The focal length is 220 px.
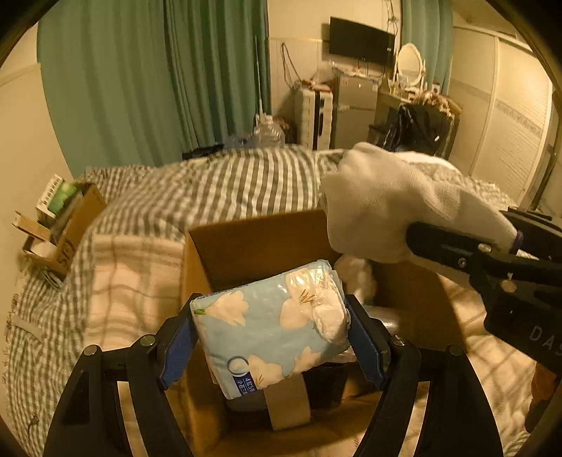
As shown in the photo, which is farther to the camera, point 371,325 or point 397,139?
point 397,139

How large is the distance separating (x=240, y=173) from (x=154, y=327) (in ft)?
0.892

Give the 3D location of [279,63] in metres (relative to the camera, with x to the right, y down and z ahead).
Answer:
(0.061, -1.664, 1.527)

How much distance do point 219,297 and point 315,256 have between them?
0.177m

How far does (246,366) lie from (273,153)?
406mm

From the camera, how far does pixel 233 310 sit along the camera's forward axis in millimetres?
90

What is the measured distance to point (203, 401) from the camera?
11.2 centimetres

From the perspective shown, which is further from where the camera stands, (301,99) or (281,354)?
(301,99)

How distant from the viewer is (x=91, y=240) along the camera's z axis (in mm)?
258

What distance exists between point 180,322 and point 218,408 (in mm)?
115

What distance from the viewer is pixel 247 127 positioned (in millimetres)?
2008

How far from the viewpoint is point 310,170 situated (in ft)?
1.320

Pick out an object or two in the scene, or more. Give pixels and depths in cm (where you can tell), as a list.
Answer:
- plaid blanket (134,274): 21.3 cm
- light blue flowered tissue pack (270,323): 9.2 cm
- open cardboard box (253,243): 21.0 cm
- smaller cardboard box (60,225)
- glove (397,200): 9.4 cm

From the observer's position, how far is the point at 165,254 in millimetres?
234

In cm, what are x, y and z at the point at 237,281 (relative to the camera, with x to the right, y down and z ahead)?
(-4.2, 4.9, 25.7)

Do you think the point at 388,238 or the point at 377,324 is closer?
the point at 377,324

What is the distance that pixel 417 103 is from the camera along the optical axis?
38.17 inches

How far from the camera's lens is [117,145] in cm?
81.4
